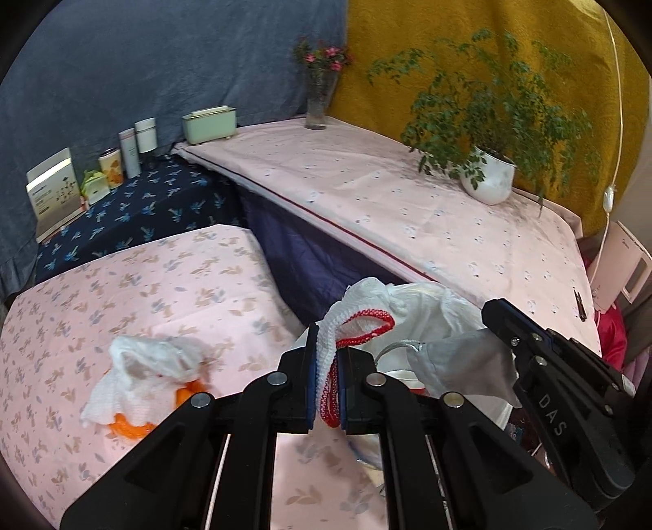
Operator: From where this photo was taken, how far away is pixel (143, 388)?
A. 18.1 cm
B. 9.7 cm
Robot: A. 18.1 cm
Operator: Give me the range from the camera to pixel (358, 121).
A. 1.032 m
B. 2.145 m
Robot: A. 1.032 m
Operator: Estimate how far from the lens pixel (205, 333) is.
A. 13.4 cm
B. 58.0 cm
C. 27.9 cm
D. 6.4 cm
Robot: C. 27.9 cm
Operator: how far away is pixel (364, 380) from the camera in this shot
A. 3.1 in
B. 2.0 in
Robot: A. 3.1 in
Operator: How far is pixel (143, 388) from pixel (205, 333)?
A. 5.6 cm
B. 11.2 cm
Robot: B. 11.2 cm
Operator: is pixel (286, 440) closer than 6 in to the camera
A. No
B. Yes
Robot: A. No
